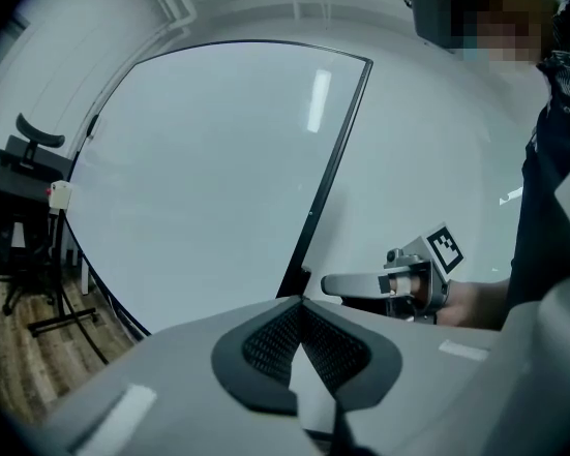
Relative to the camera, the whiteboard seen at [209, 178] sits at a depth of 31.5 centimetres.
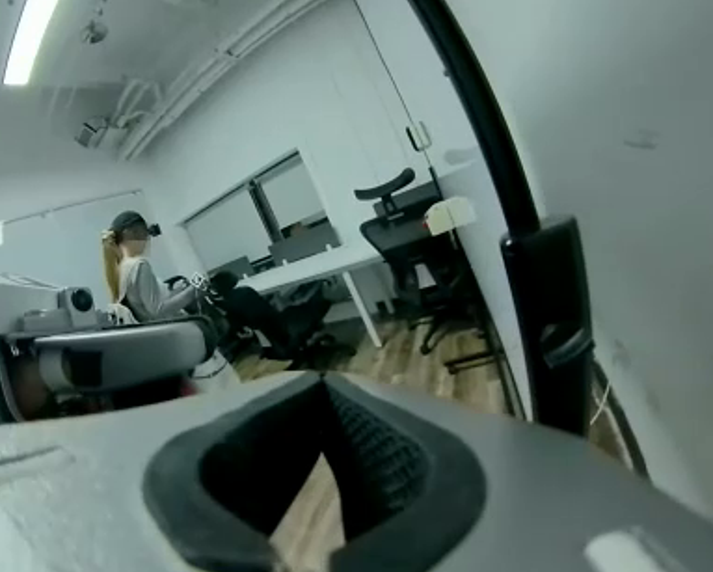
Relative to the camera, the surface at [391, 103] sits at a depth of 203.6 centimetres.
